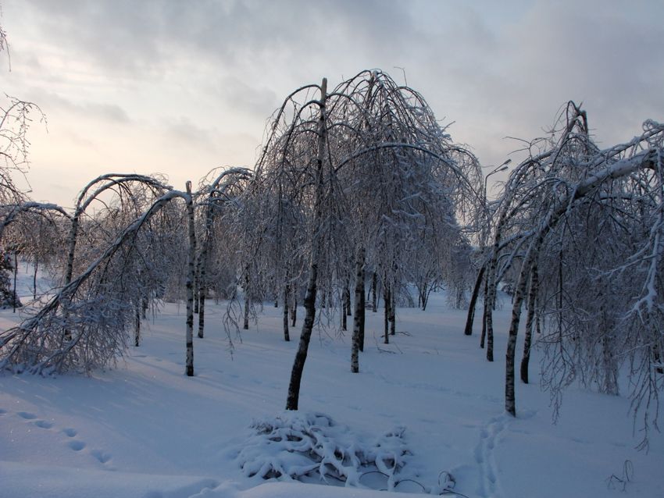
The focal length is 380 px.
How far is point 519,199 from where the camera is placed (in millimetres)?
7145

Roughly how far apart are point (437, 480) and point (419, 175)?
13.4 ft

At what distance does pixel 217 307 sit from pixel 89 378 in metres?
19.4

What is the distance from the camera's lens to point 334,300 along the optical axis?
5.49 m

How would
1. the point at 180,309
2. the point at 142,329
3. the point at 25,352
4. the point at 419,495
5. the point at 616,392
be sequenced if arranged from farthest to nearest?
the point at 180,309
the point at 142,329
the point at 616,392
the point at 25,352
the point at 419,495

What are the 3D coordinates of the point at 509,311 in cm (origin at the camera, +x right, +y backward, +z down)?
(1308, -2792, 463)

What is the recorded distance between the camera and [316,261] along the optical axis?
213 inches

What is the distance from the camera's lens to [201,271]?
15.9 m

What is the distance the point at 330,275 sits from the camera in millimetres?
5352

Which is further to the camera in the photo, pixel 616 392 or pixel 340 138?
pixel 616 392

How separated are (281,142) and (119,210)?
6596mm

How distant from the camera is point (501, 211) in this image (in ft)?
27.9

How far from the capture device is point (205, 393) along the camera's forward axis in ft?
24.5

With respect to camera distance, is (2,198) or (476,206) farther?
(2,198)

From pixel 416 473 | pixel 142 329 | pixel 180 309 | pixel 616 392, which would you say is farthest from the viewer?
pixel 180 309

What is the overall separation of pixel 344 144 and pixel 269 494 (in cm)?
493

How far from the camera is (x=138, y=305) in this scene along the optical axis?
852 centimetres

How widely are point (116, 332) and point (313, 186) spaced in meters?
5.27

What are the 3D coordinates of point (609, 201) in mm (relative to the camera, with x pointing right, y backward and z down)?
(4501, -6148, -766)

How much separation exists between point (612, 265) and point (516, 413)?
349cm

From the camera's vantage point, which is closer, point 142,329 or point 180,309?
point 142,329

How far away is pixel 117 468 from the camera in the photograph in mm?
4254

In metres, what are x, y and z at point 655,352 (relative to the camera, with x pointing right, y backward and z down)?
(3.83, -4.49, 1.22)
